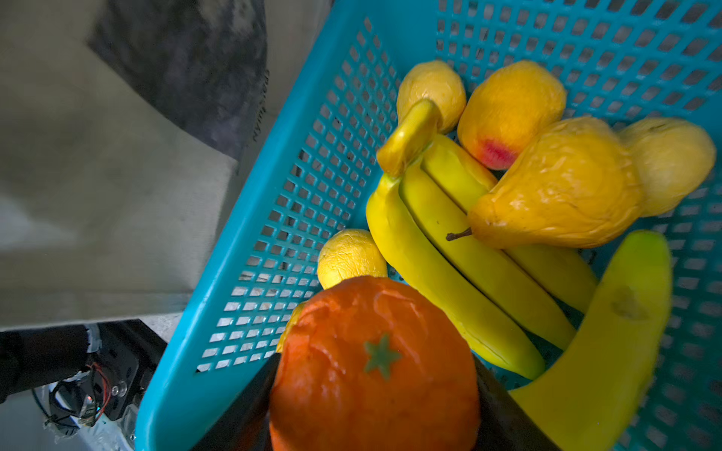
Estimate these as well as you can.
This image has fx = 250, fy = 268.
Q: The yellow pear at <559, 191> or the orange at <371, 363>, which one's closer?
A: The orange.
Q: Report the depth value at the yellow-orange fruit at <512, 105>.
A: Approx. 15.8 cm.
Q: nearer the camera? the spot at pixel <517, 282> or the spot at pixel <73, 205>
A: The spot at pixel <73, 205>.
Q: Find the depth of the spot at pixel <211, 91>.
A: Approx. 13.8 cm.
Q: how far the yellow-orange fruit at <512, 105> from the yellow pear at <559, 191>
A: Approx. 6.3 cm.
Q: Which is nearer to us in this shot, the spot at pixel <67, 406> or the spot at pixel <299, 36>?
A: The spot at pixel <299, 36>.
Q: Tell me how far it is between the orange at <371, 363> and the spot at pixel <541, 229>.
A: Approx. 12.0 cm.
